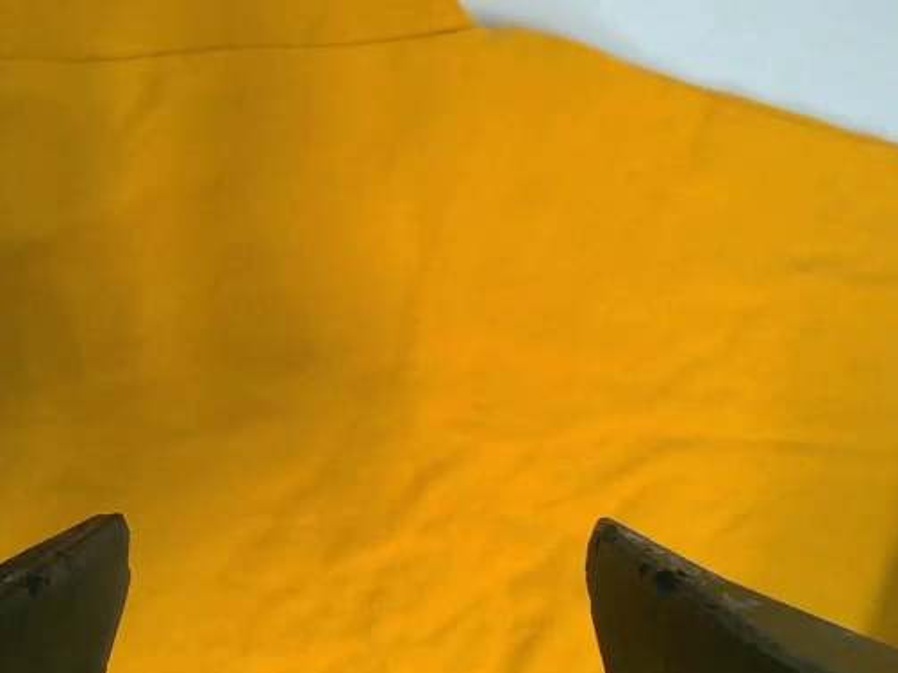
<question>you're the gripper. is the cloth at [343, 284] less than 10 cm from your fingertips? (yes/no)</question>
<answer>yes</answer>
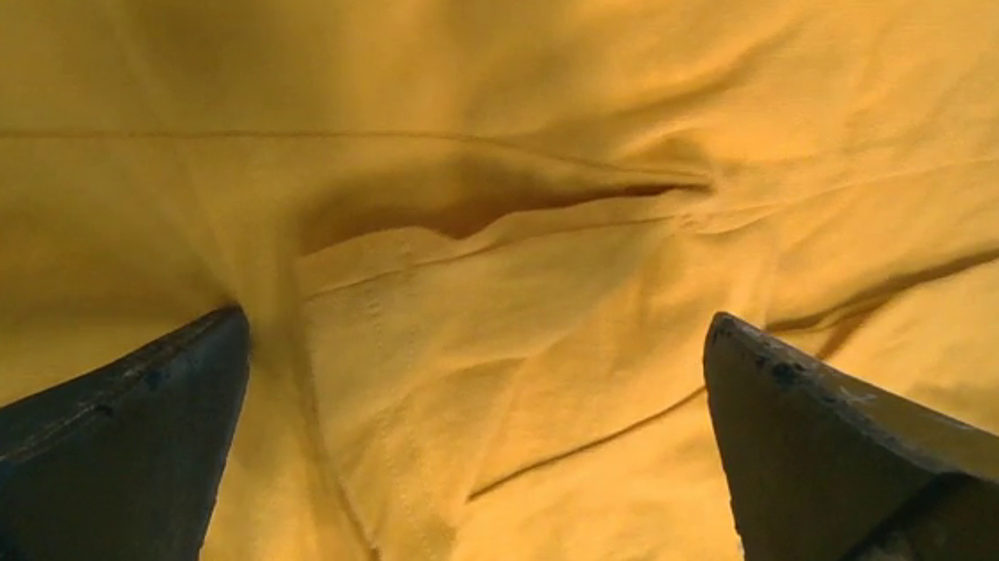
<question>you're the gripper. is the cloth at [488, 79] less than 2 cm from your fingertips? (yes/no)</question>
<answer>no</answer>
